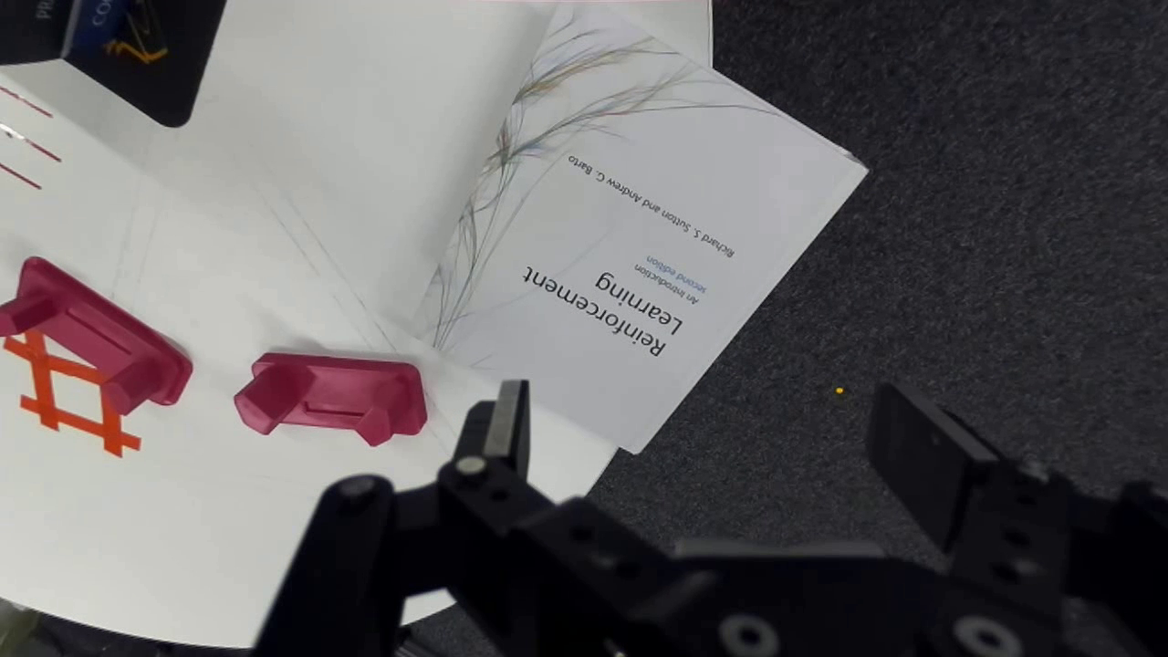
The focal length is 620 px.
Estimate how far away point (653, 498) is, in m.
1.522
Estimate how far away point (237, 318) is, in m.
0.496
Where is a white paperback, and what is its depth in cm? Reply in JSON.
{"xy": [659, 194], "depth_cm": 35.1}
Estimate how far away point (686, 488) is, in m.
1.490
